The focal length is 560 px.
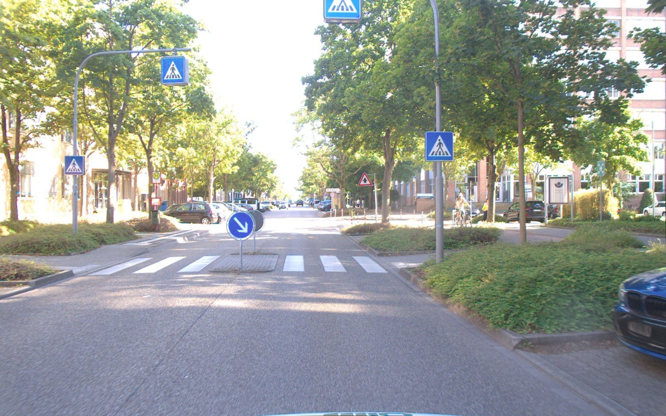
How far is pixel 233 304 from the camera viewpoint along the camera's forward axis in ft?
28.0

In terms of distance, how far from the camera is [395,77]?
19.0 metres

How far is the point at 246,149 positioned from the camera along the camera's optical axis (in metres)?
56.4

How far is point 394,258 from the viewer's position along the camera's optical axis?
53.4 feet

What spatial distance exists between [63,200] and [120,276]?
110 feet

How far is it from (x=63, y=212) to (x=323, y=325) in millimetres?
40029

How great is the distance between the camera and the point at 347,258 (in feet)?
52.7

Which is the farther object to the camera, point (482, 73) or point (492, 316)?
point (482, 73)

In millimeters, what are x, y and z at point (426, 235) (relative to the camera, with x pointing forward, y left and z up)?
(18433, -2895, -986)

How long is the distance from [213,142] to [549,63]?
1446 inches

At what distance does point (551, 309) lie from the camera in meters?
6.66

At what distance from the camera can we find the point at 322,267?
13.9 metres

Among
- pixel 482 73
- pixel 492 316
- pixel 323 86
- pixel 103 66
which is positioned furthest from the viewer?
pixel 323 86

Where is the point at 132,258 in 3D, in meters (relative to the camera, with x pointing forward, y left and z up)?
(16.85, 6.20, -1.55)

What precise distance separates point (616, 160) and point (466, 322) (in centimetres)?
3402

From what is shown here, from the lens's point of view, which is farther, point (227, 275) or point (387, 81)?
point (387, 81)

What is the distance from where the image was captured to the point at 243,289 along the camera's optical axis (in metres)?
10.1

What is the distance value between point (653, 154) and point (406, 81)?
30534 mm

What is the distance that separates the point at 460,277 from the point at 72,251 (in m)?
13.0

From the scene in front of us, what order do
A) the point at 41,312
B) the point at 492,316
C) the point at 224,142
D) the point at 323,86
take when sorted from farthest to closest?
the point at 224,142
the point at 323,86
the point at 41,312
the point at 492,316

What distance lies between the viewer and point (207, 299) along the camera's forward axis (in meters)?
8.99

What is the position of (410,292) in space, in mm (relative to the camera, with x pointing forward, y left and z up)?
(10271, -1319, -1530)

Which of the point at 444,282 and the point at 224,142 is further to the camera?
the point at 224,142
